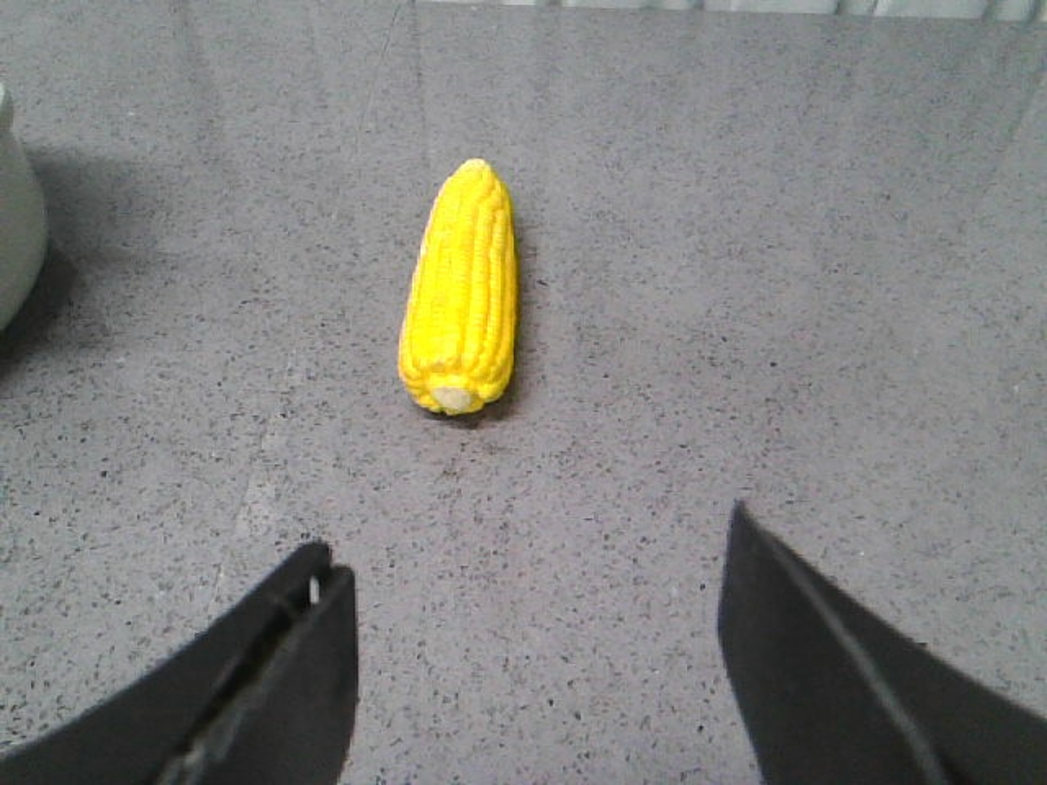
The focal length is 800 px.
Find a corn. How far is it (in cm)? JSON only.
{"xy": [460, 319], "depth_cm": 35.1}
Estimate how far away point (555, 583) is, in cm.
31.5
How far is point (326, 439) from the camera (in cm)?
36.2
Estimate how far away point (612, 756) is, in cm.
27.2
